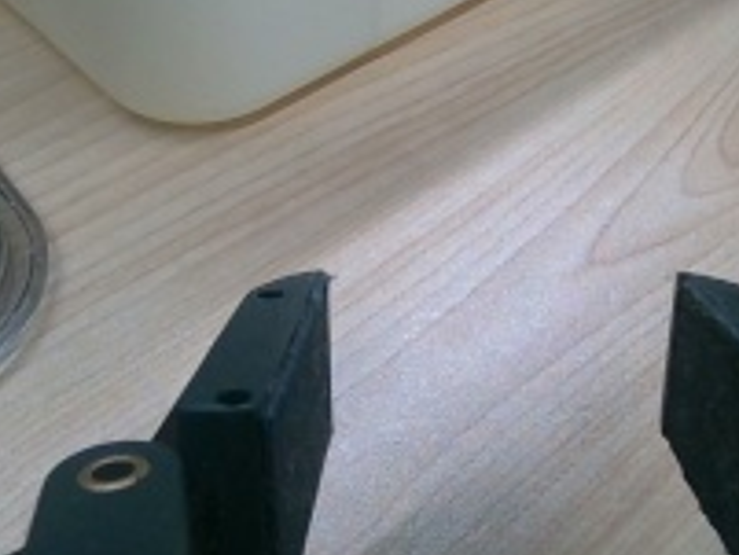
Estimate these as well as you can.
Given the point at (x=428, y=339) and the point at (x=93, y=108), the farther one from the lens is the point at (x=93, y=108).
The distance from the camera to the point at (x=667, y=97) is 0.188 m.
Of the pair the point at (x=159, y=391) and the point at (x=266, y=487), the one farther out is the point at (x=159, y=391).
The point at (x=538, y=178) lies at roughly 0.171 m from the camera.
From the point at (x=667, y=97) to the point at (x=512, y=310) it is 0.078 m.
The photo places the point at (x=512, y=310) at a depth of 0.148 m.
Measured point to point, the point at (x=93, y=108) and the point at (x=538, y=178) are 0.102 m apart.
